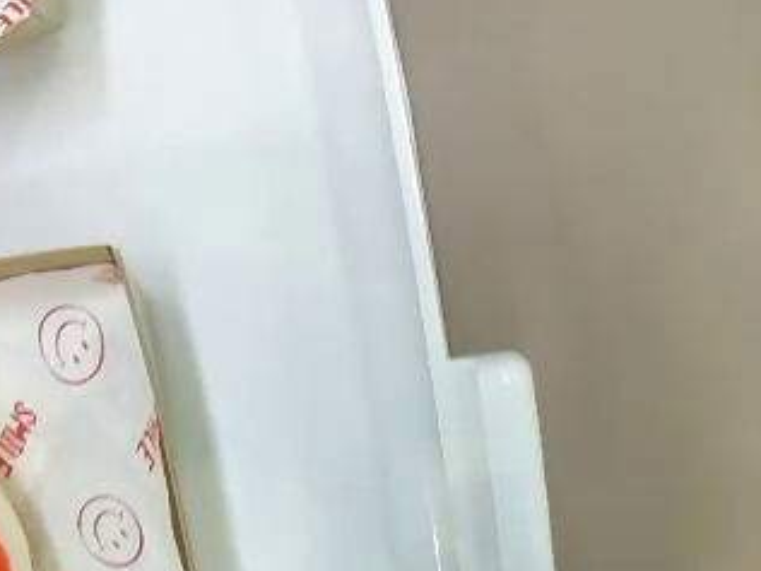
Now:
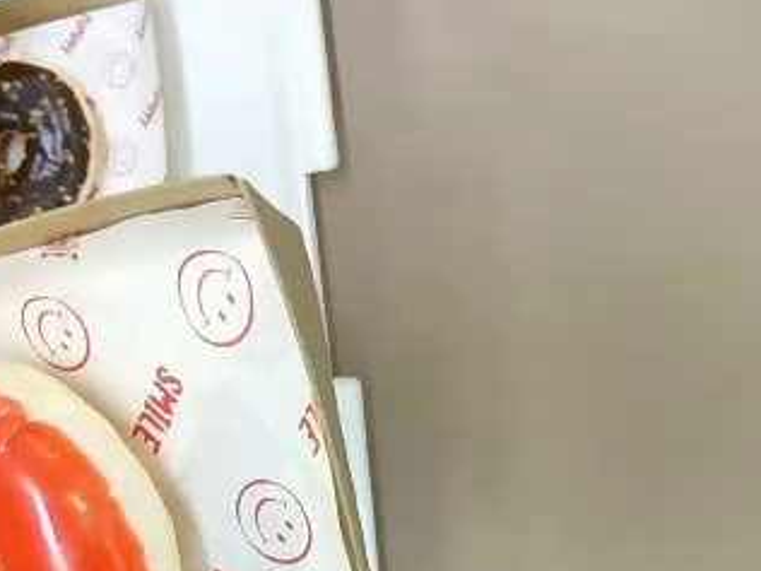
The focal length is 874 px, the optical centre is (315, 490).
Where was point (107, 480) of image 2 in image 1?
moved
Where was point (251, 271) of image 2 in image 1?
moved
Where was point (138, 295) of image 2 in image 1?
moved
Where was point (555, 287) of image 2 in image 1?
out of view
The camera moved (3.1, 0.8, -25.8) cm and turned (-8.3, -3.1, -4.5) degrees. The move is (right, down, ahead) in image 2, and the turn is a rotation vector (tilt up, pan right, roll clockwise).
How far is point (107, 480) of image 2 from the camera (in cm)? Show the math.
In image 1: it moved, so can't triangulate
Depth by eye ≈ 15.2 cm
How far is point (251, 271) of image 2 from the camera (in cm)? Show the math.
In image 1: it moved, so can't triangulate
Depth by eye ≈ 14.8 cm
